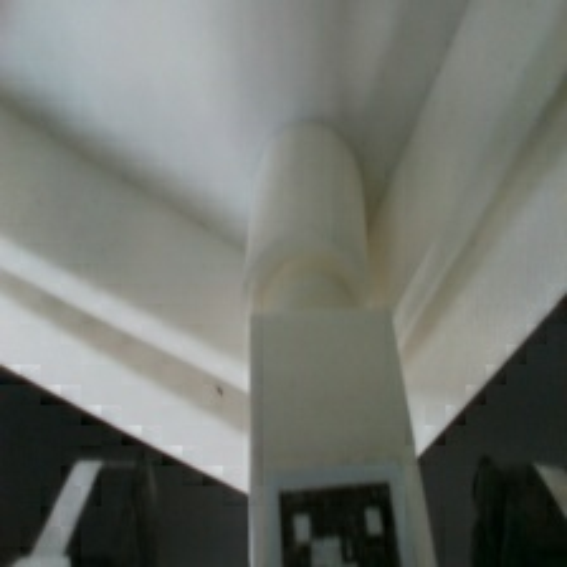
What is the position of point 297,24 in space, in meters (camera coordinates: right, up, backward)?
(0.002, 0.035, -0.097)

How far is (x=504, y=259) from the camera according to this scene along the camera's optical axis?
3.53 inches

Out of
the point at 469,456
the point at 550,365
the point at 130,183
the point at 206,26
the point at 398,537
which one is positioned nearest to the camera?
the point at 398,537

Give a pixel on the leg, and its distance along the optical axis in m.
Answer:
(325, 330), 0.082 m

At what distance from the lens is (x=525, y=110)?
7.6 centimetres

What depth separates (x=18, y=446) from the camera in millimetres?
197

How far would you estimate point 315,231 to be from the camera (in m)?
0.094

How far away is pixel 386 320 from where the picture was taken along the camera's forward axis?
3.33 inches

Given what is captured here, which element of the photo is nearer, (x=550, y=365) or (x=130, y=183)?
(x=130, y=183)

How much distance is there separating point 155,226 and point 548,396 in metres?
0.148

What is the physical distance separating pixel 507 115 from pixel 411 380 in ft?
0.153

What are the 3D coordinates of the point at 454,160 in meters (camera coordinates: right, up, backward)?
(0.038, 0.015, -0.091)

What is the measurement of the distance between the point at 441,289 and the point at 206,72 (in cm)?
6.6

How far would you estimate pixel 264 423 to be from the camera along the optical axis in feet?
0.244

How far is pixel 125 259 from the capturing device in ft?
0.364

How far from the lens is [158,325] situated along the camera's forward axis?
110mm

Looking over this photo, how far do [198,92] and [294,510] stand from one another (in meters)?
0.067

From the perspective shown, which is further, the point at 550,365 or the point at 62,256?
the point at 550,365
